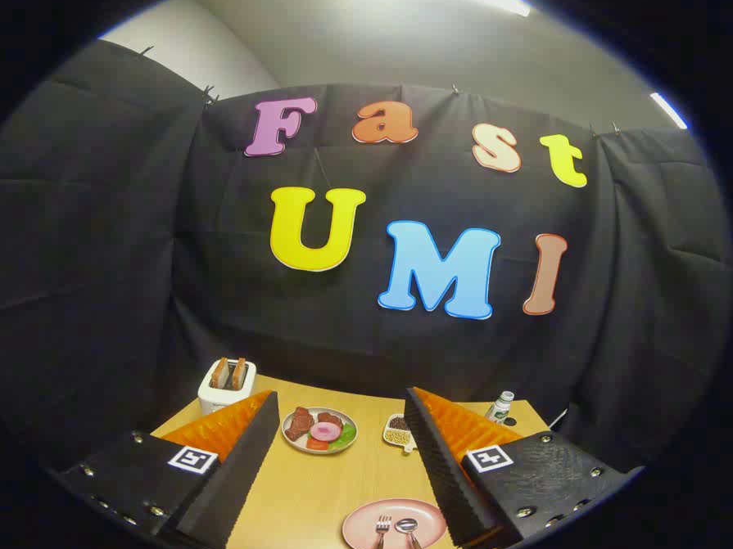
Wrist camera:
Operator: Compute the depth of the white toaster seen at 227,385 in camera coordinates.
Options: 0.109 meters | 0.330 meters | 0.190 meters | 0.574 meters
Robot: 0.574 meters
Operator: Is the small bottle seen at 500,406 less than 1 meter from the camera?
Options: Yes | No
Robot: Yes
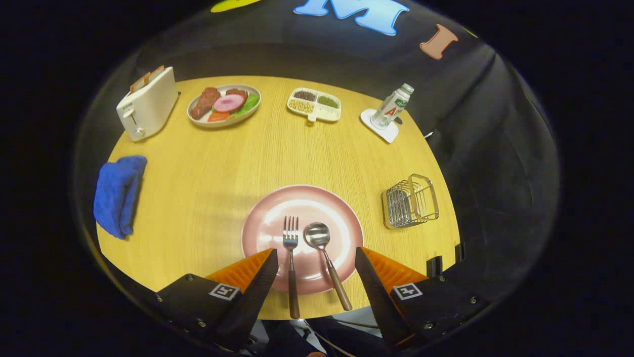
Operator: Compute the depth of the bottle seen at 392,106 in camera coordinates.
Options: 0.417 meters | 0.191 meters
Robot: 0.417 meters
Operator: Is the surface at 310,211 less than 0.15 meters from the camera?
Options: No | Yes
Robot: No
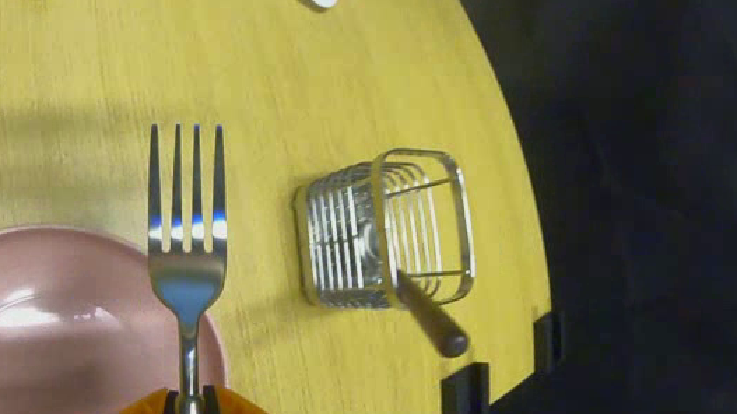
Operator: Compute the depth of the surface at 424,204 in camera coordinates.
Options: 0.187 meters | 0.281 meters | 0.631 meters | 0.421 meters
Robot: 0.421 meters
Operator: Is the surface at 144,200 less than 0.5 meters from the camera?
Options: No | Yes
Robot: Yes
